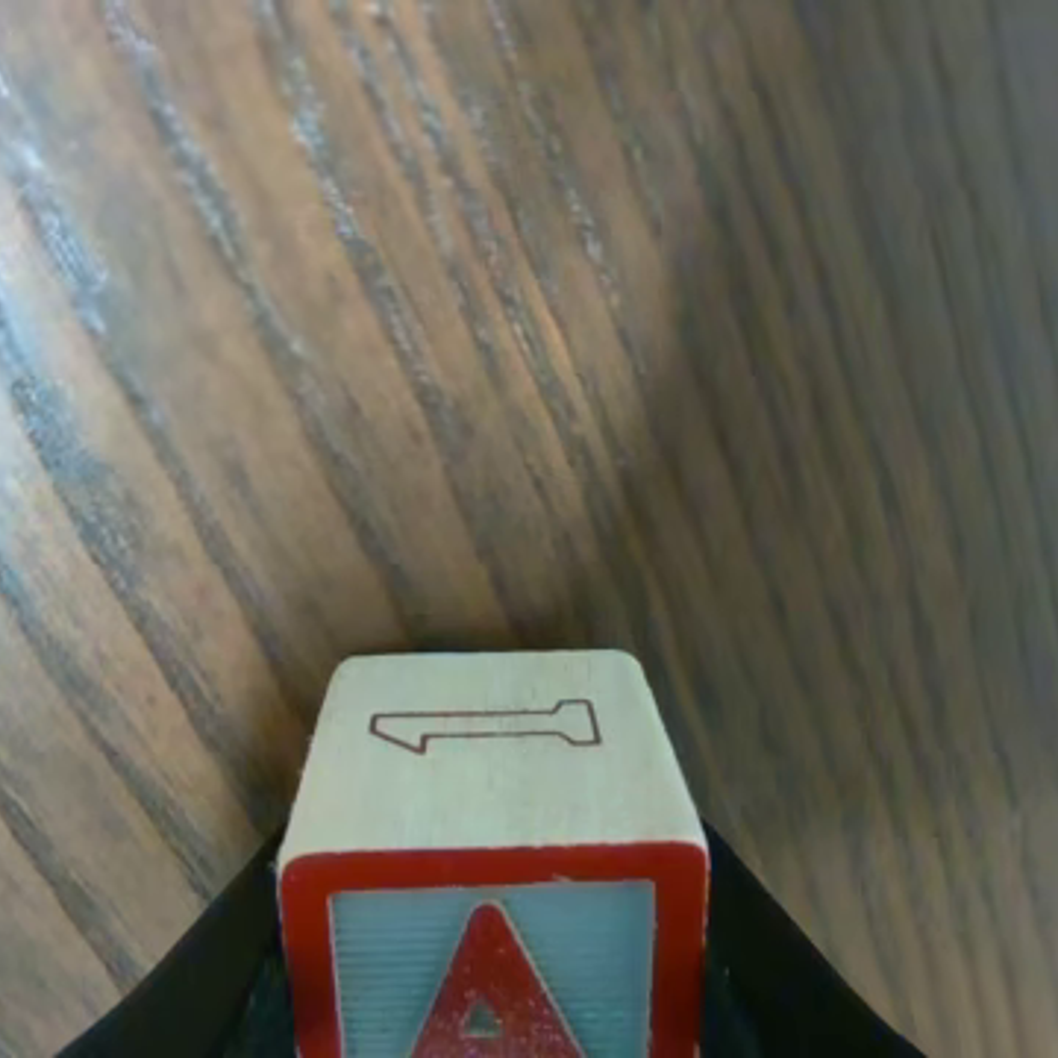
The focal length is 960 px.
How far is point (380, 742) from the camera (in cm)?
8.0
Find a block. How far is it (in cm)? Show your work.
Pixel: (492, 853)
Endpoints: (280, 855), (706, 855)
Apparent size = 706 - 280 = 426 px
Actual size ~ 3.1 cm
Depth = focal length * actual size / apparent size = 960 * 3.1 / 426 = 7.0 cm
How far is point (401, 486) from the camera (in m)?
0.090
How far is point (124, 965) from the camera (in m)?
0.098
